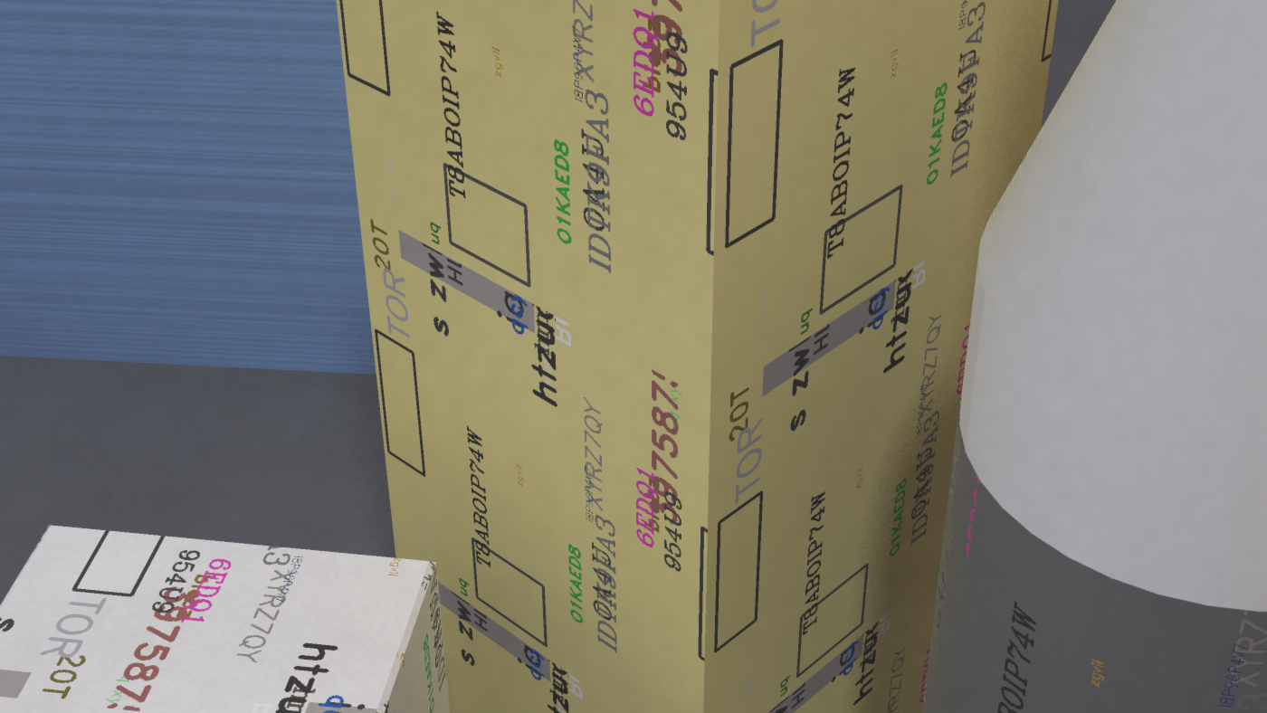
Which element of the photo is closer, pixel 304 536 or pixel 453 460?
pixel 453 460

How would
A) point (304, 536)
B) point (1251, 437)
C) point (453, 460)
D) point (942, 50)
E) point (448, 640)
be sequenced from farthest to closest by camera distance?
point (304, 536), point (448, 640), point (453, 460), point (942, 50), point (1251, 437)

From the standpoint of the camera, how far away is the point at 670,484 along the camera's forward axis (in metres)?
0.245

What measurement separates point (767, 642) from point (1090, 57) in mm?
107

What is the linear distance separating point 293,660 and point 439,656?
0.030m

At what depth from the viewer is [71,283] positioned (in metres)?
0.421

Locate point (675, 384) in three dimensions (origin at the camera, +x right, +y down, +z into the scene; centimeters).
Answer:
(0.5, 0.3, 23.5)

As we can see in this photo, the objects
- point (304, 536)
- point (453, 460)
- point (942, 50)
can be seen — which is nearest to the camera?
point (942, 50)

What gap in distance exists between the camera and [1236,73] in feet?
0.582

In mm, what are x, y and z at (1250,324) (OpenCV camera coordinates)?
(61, -3, 182)

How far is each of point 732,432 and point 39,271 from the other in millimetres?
236

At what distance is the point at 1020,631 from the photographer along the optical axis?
0.708 ft

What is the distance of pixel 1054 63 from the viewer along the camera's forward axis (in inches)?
21.83

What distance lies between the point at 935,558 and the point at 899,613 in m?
0.011

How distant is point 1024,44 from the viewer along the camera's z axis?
253mm

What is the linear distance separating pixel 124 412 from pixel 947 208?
0.228m

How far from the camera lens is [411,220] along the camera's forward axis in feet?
0.857

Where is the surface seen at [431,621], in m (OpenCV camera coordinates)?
(-0.029, 0.038, 0.267)

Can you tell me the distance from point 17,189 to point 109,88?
0.119 ft

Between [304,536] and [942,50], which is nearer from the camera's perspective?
[942,50]

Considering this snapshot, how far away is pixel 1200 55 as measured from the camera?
7.07 inches

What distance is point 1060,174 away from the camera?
196 mm

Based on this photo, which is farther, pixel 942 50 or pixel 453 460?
pixel 453 460
